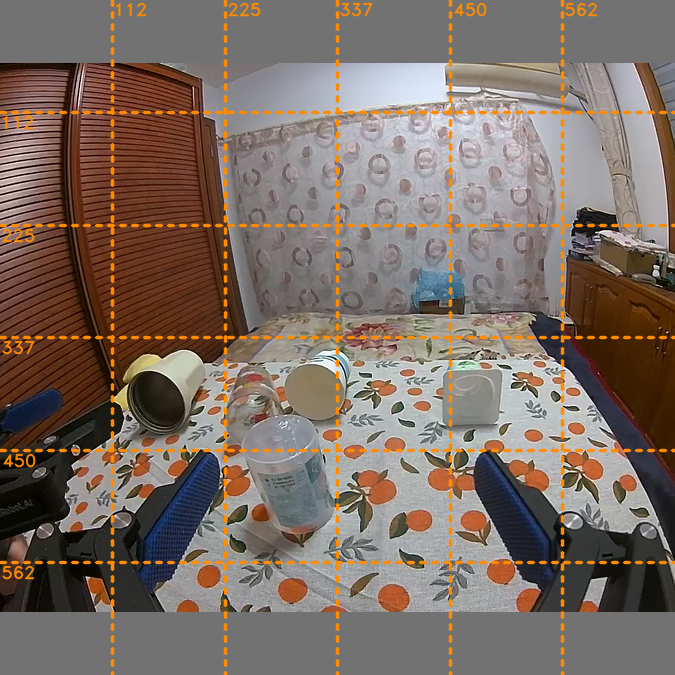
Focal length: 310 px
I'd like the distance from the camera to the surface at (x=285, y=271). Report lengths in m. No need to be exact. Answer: 2.4 m.
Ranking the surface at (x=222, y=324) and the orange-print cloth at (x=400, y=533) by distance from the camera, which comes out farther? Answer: The surface at (x=222, y=324).
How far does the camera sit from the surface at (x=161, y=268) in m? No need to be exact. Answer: 1.1 m.
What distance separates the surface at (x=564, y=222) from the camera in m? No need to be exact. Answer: 1.7 m.
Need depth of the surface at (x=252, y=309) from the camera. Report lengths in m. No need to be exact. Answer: 2.5 m.
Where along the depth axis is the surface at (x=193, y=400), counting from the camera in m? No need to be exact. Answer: 0.4 m.
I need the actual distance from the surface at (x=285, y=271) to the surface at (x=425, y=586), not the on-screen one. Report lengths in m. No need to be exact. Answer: 2.4 m.
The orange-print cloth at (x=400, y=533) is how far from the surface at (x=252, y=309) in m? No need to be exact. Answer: 2.4 m.
